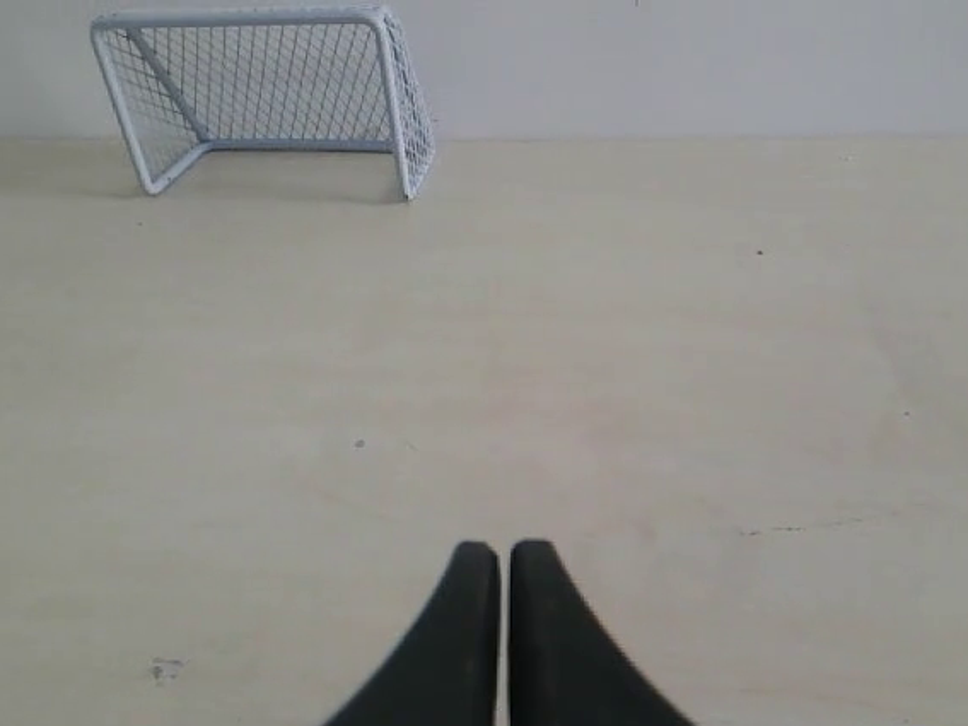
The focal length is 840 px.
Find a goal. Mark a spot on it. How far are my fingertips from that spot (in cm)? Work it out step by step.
Where the fingertips would meet: pixel (509, 599), depth ≈ 12.0 cm
Goal: pixel (279, 77), depth ≈ 64.2 cm
Forward = object depth − fingertip depth = 64.2 − 12.0 = 52.2 cm
Right of the fingertips ≈ -17.7 cm
Down from the fingertips ≈ -25.7 cm
Distance = √(forward² + right² + down²) = √(52.2² + (-17.7)² + (-25.7)²) = 60.8 cm
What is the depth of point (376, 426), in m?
0.406
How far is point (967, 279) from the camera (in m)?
0.476
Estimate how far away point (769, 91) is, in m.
0.618
